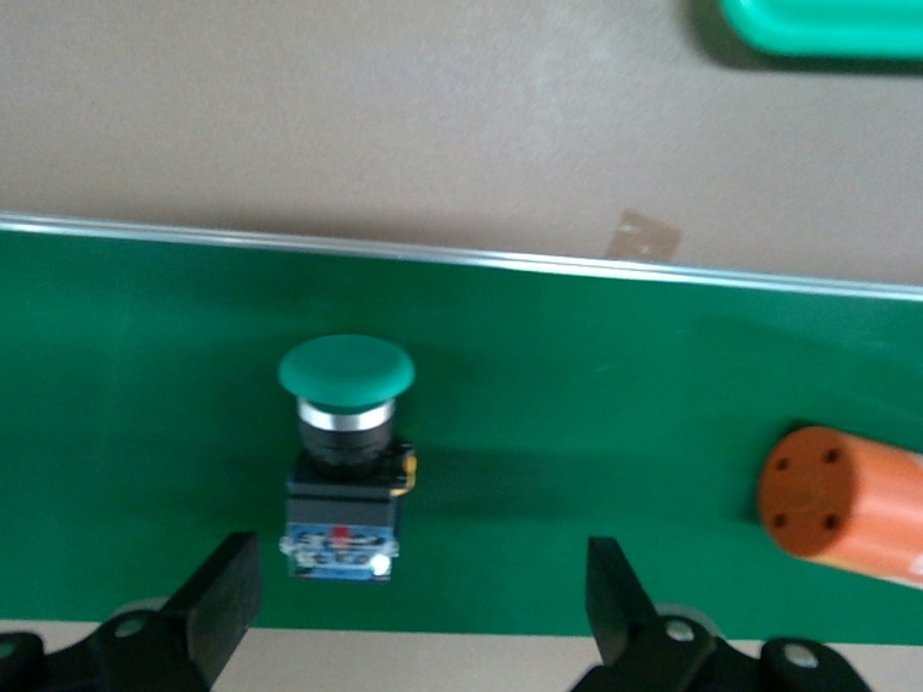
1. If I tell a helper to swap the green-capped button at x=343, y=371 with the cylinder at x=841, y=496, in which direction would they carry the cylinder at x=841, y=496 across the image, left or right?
left
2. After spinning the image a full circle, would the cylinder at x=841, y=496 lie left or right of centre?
right
